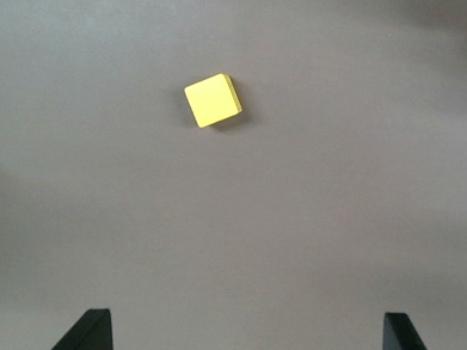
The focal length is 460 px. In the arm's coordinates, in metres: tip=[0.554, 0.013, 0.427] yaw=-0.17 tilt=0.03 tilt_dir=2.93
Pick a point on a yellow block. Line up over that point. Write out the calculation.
Yellow block: pixel (213, 99)
Spot straight below the gripper: (279, 164)
Error right in the image: about -0.074 m
Error up in the image: about 0.083 m
Image right, in the arm's axes = (cos(yaw), sin(yaw)) = (cos(-0.17), sin(-0.17)) = (0.986, -0.169)
Image up, in the arm's axes = (-sin(yaw), cos(yaw)) = (0.169, 0.986)
Move = error right * image right + error up * image up = -0.074 * (0.986, -0.169) + 0.083 * (0.169, 0.986) = (-0.059, 0.094) m
New position = tip + move = (0.554, 0.013) + (-0.059, 0.094) = (0.495, 0.107) m
Distance to move = sqrt((-0.059)^2 + 0.094^2) = 0.111 m
Already lined up (within 0.02 m)? 0.111 >= 0.02, so no
